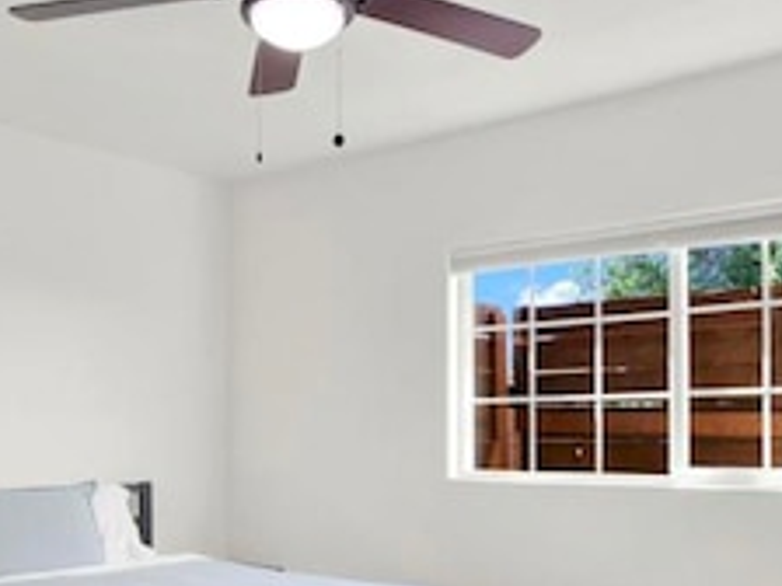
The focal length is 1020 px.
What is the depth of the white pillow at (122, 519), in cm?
395.0
